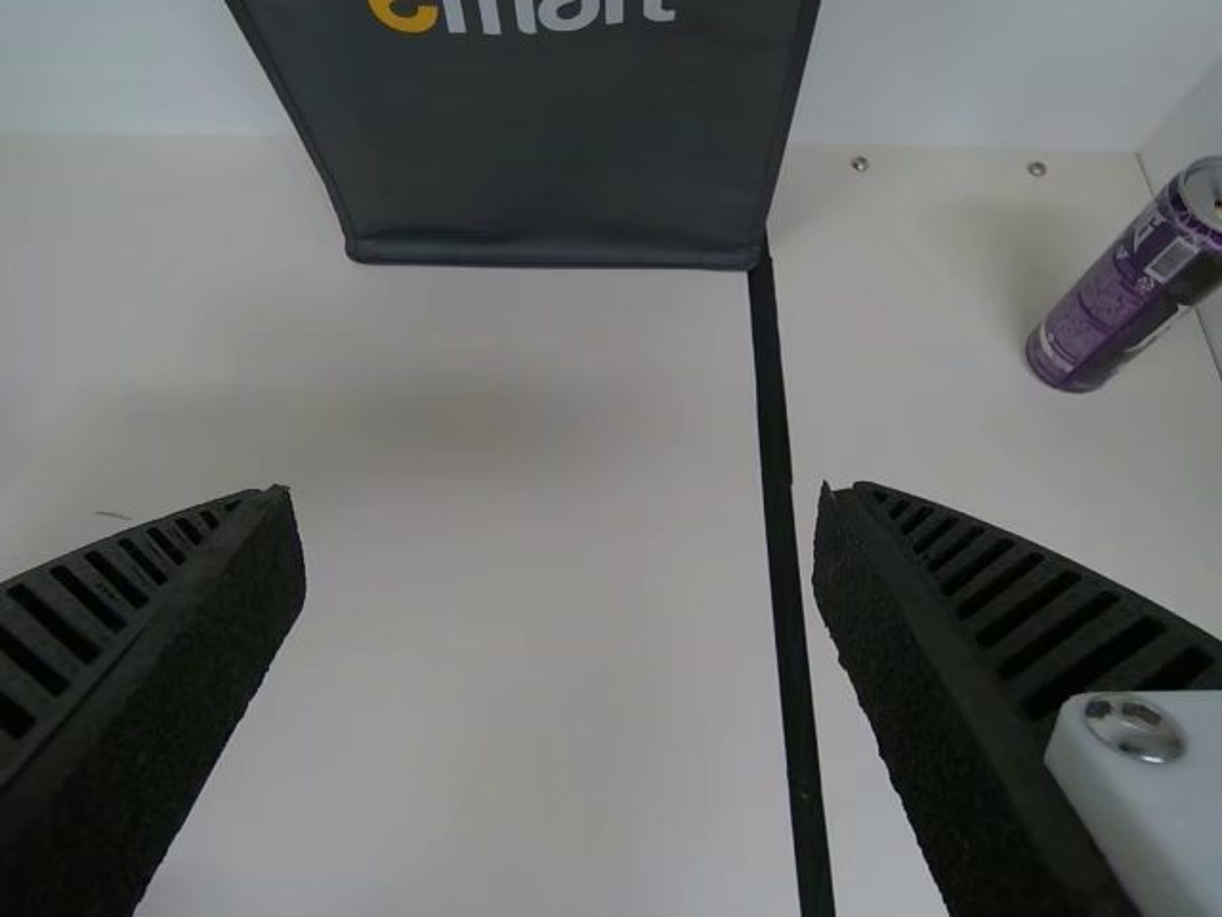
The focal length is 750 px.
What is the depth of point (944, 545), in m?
0.09
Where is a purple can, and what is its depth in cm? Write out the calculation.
Pixel: (1127, 283)
Edge pixels: (1109, 248), (1180, 312)
Apparent size = √((1180 - 1109)² + (312 - 248)²) = 96 px
Actual size ≈ 5.1 cm
Distance = focal length · actual size / apparent size = 750 · 5.1 / 96 = 39.8 cm
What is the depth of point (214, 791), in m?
0.39
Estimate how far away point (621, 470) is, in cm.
47.5
